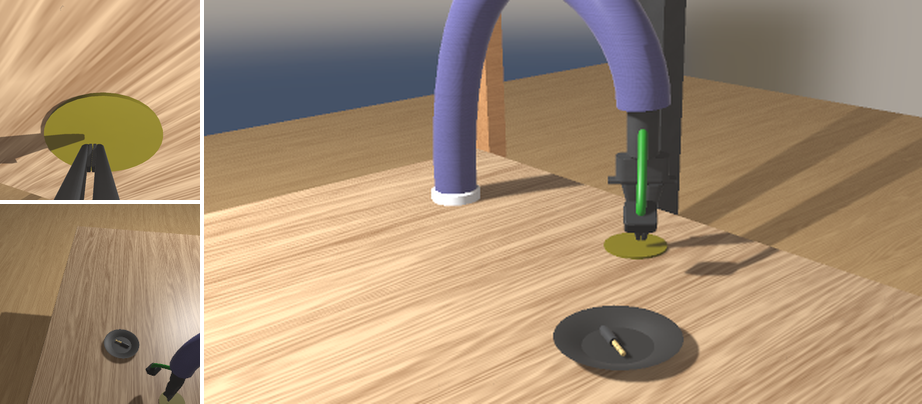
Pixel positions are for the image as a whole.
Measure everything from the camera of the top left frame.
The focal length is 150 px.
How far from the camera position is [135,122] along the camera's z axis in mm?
112

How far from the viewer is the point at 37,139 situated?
0.136 meters

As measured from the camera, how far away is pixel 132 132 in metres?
0.119

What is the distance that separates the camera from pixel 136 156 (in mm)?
140

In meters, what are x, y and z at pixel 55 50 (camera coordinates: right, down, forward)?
(-0.025, -0.028, 0.086)

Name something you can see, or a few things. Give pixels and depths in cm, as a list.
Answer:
- coaster (106, 126): 11.6 cm

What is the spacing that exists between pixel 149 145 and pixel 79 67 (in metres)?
0.091

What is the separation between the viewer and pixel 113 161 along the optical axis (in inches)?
5.76

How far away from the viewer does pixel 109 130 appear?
11.8 centimetres

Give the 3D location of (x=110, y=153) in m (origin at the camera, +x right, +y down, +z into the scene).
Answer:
(0.010, 0.049, 0.138)

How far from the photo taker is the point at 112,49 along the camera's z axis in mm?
83

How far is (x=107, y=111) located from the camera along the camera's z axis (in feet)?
0.348

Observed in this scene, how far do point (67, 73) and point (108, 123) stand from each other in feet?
0.158

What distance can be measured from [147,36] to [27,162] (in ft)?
0.540
